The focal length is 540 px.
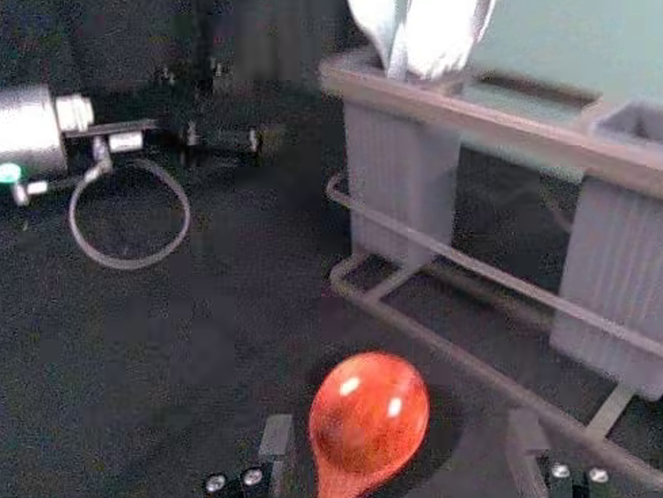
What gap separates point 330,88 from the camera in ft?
0.99

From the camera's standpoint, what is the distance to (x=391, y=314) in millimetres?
359

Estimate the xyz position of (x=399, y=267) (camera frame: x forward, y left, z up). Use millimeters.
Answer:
(408, -52, -14)

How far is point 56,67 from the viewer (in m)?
0.72

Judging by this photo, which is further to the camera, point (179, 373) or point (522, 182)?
point (522, 182)

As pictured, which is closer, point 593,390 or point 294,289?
point 593,390

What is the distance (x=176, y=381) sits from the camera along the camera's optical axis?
0.33 metres

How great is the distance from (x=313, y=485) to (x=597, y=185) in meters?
0.20

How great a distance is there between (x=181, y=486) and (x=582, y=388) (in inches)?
8.93

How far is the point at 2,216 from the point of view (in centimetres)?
50.5

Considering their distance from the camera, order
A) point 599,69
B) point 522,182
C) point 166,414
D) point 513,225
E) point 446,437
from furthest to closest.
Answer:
point 599,69 > point 522,182 > point 513,225 > point 166,414 > point 446,437

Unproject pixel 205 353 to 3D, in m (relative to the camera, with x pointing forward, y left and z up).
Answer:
(0.351, 0.081, -0.067)

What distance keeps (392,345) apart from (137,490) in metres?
0.16

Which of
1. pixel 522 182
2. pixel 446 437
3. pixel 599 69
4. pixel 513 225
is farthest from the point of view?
pixel 599 69

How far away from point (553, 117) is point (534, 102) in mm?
22

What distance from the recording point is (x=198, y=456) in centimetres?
29.2

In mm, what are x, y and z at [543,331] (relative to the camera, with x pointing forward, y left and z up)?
(340, -137, -54)

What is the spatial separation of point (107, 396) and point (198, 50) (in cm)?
63.2

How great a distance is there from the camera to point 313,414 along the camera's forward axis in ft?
0.94

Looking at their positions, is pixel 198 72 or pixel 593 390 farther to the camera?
pixel 198 72

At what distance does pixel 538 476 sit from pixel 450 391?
0.18m

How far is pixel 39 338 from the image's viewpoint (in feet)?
1.23

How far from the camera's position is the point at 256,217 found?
47.5 centimetres
